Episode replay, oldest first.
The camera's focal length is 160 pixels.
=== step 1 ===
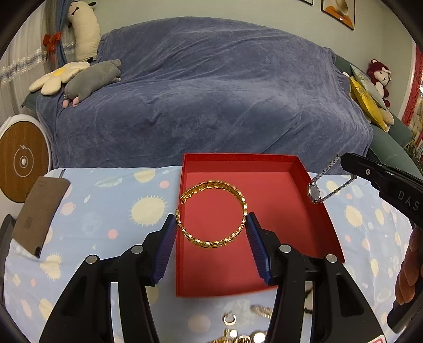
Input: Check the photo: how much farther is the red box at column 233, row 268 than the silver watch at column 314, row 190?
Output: Roughly 74 mm farther from the camera.
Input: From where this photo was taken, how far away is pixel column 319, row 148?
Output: Approximately 752 mm.
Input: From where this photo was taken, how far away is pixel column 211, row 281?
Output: 197 mm, roughly.
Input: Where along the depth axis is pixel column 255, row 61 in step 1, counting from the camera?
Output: The depth is 847 mm.
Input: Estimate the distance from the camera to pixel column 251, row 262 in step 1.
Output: It's roughly 219 mm from the lens.
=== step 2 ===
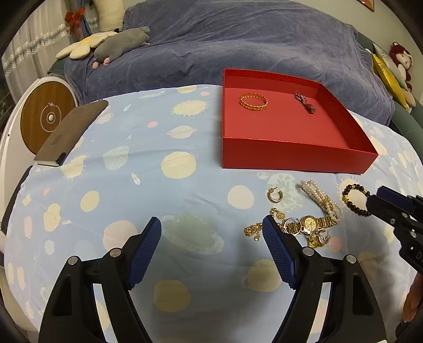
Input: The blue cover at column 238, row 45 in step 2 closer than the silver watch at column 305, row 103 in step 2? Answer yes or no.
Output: no
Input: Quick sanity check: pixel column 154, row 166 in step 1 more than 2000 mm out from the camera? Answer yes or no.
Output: no
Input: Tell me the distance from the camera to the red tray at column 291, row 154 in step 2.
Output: 173 mm.
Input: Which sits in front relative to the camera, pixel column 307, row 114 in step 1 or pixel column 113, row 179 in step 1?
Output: The nearer one is pixel column 113, row 179 in step 1.
